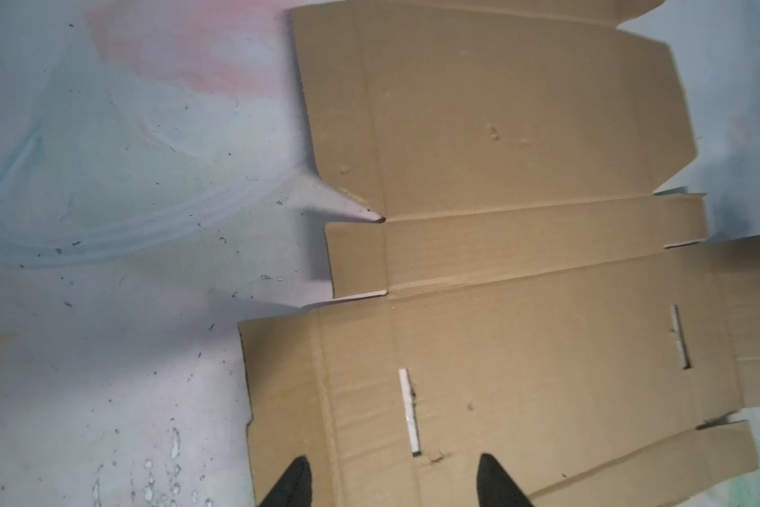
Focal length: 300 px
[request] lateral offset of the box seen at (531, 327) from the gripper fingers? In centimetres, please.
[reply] 11.8 cm to the right
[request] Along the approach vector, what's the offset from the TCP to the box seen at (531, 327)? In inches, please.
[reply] 5.8 in
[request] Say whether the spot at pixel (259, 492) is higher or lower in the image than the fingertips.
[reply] lower
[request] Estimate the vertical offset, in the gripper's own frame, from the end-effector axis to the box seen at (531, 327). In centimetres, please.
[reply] 4.6 cm down
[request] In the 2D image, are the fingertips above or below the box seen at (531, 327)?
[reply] below
